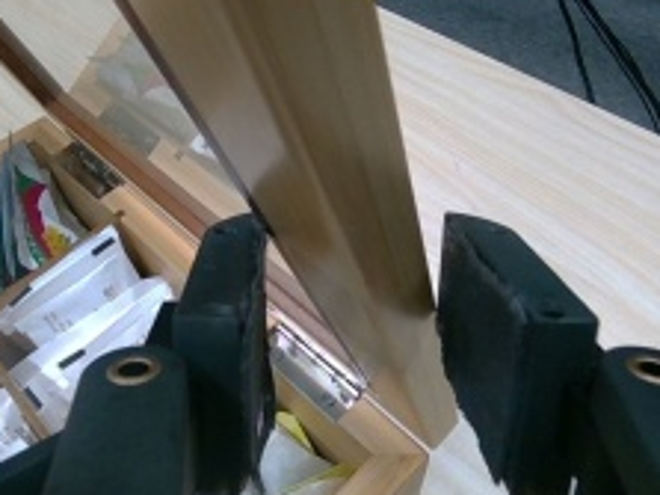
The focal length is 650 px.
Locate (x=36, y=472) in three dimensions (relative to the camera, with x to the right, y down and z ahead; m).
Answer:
(-0.029, 0.023, 0.064)

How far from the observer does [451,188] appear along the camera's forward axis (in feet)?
1.185

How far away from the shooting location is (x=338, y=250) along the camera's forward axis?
0.277 feet

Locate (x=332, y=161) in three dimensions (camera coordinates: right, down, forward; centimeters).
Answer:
(0.0, -1.0, 7.2)

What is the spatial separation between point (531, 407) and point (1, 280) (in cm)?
22.2

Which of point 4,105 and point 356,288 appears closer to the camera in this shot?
point 356,288

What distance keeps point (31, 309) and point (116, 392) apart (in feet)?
0.643

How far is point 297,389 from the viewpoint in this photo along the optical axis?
213 mm

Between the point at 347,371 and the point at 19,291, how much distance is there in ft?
0.414

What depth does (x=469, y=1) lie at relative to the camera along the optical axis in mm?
1562

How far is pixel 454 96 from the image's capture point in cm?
40.9

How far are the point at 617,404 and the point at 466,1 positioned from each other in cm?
164.6

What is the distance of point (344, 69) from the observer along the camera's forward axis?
6.4cm

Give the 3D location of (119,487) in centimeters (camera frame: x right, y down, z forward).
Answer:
(-1.8, 2.0, 5.4)

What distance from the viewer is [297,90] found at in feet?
0.206

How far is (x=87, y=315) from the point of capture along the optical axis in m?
0.251

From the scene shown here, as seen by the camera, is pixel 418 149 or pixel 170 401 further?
pixel 418 149

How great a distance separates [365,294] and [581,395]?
0.100 ft

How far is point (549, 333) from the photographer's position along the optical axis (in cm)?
7.4

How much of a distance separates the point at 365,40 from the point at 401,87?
364 millimetres

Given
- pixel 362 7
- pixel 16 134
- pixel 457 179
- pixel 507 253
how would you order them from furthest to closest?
pixel 457 179, pixel 16 134, pixel 507 253, pixel 362 7

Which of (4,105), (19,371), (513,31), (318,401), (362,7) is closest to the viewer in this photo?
(362,7)
